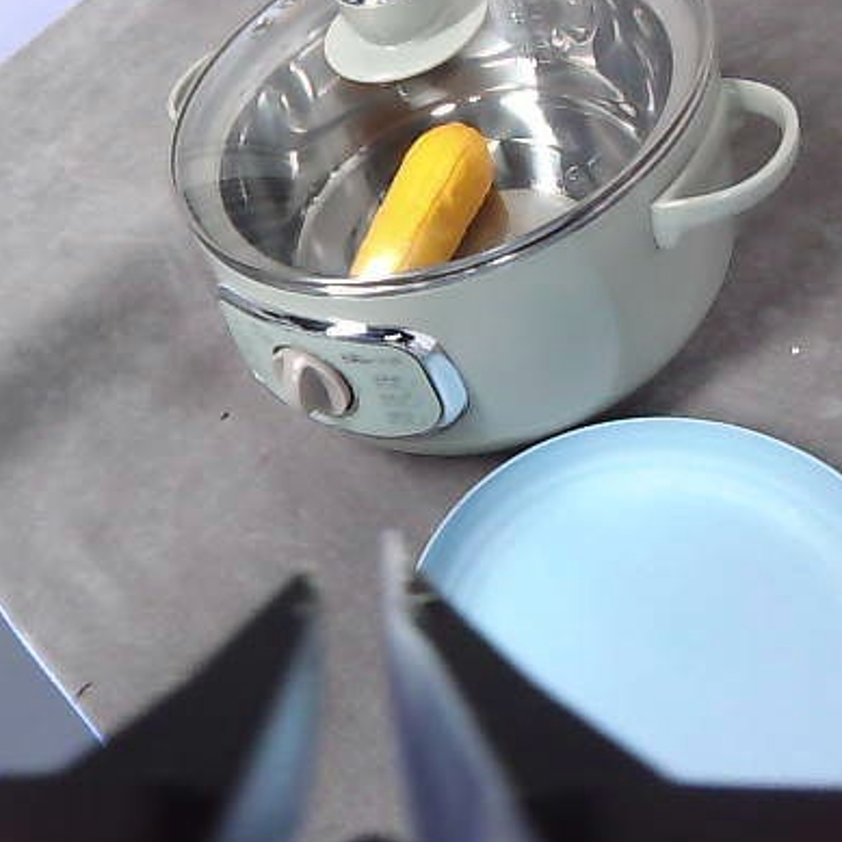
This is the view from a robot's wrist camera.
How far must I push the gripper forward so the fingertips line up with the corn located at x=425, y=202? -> Approx. 351 mm
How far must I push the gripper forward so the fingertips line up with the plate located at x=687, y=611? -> Approx. 218 mm
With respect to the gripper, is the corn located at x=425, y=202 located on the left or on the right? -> Right
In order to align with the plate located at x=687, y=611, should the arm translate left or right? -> Right
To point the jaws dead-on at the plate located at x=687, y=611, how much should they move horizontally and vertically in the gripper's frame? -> 131 mm to the right; 147 mm down
